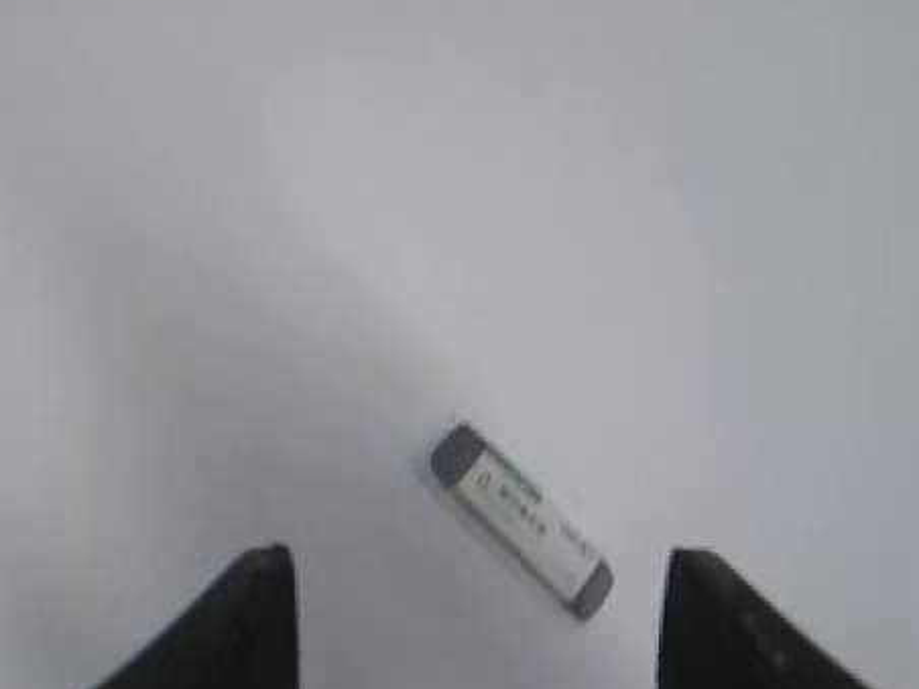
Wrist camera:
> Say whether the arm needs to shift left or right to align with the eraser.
right
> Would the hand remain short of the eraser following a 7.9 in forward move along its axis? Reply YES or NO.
NO
